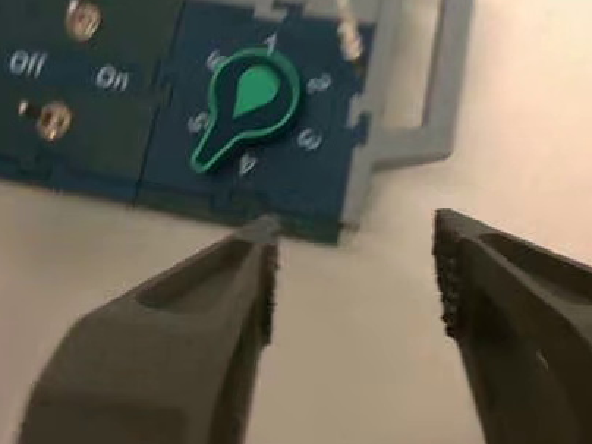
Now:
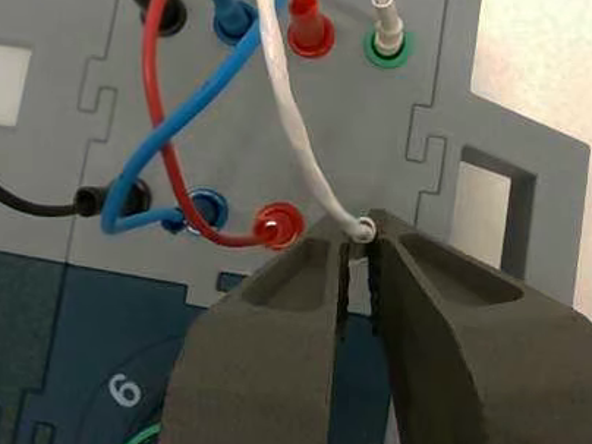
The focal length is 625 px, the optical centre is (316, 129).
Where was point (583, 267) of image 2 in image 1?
[500, 70]
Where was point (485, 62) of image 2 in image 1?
out of view
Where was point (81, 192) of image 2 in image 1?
out of view
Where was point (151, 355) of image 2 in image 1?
[234, 42]
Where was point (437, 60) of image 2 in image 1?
out of view
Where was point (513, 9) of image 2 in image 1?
out of view
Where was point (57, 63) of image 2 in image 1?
out of view
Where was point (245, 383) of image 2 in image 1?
on the gripper
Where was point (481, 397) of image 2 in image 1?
on the gripper
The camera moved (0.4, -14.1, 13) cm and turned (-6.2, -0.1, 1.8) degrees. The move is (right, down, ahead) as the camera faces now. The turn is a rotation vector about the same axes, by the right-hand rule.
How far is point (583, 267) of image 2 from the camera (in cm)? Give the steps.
Same point in image 1: (500, 70)
Lens distortion: small
Corrected for the turn = (500, 70) rotated by (6.2, 0.1, -1.8) degrees = (501, -5)
Shift in y = -5 − 267 = -272 px
Pixels from centre = -5 − 129 = -134 px
Depth = (focal length × move down − pixels from centre × move ahead) / shift = (625 × (-14.1) − (-134) × 13) / (-272) = (-8812.5 − (-1742)) / (-272) = -7070.5 / (-272) = 26.0 cm
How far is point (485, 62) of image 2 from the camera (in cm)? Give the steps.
Same point in image 1: out of view, so can't triangulate
Depth by eye ≈ 26.8 cm
